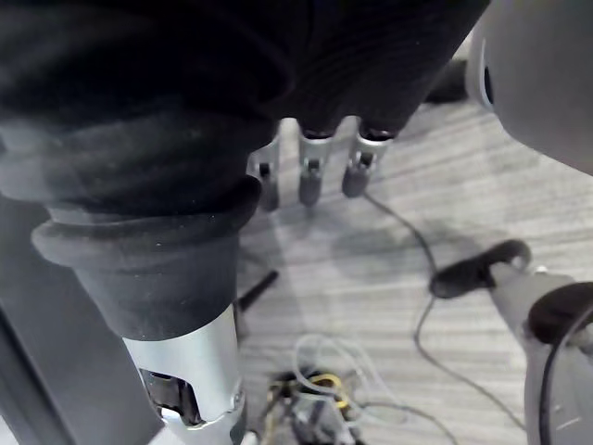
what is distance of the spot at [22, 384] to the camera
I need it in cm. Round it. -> 27 cm.
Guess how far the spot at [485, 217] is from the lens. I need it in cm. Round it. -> 52 cm.
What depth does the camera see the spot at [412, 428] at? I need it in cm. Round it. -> 75 cm.
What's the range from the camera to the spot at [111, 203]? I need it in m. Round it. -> 0.04 m.
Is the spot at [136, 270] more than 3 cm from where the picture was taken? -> Yes.
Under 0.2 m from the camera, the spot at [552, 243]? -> No.
